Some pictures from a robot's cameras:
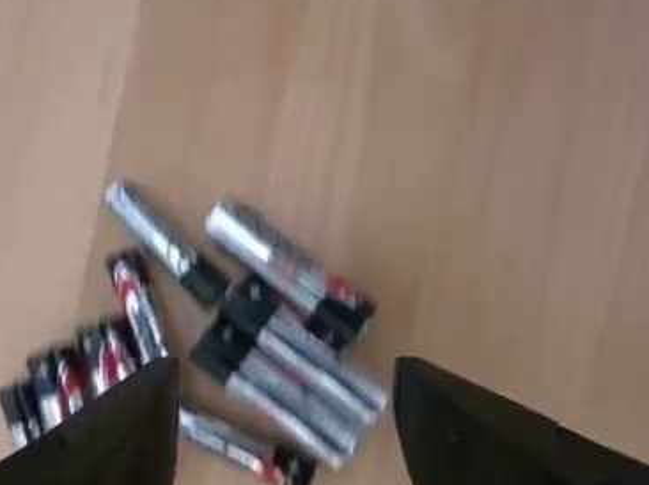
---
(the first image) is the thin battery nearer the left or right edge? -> left
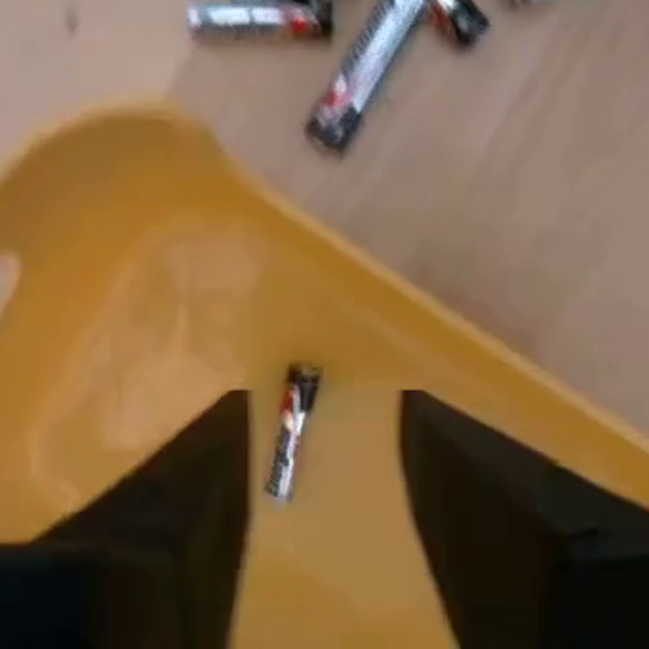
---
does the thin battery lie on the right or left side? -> left
